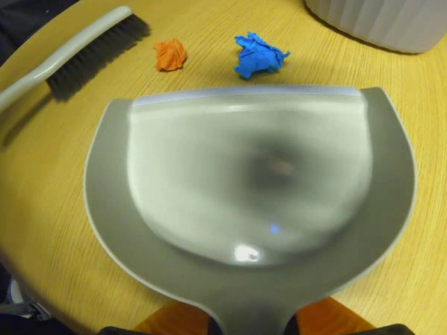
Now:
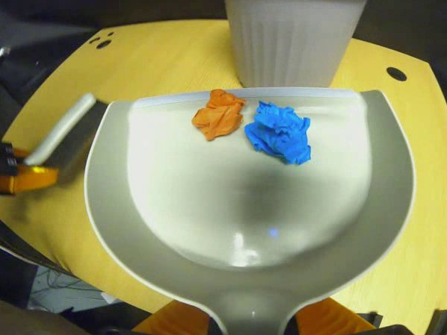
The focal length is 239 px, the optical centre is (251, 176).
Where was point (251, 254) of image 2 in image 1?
moved
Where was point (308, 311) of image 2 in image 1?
on the gripper
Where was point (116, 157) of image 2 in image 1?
moved
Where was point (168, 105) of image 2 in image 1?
moved
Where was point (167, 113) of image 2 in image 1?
moved
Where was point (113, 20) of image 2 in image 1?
out of view
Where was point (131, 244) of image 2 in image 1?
moved
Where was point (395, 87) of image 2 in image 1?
out of view
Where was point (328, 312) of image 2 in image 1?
on the gripper
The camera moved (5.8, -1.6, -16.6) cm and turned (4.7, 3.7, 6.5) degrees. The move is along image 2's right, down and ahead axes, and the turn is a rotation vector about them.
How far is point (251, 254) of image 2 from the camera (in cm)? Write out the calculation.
Same point in image 1: it moved, so can't triangulate
Estimated depth ≈ 14.7 cm
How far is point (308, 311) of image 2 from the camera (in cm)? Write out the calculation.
Same point in image 1: it moves with the camera, so can't triangulate
Estimated depth ≈ 9.7 cm
